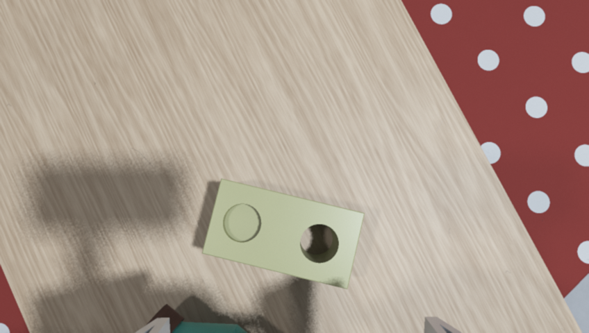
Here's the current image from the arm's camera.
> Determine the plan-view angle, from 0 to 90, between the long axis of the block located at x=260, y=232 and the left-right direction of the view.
~14 deg
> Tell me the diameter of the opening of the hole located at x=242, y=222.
~2.1 centimetres
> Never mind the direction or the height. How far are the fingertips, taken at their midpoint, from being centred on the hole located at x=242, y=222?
~4.5 centimetres
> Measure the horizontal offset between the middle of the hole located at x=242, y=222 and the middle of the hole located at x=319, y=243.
~4.3 centimetres
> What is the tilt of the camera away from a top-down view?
~5 deg
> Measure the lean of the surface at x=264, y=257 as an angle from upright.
~90 deg
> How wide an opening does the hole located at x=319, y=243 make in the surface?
~2.1 centimetres
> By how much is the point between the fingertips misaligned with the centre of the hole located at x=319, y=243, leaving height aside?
~2.5 centimetres
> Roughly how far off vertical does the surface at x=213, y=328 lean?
~8 deg
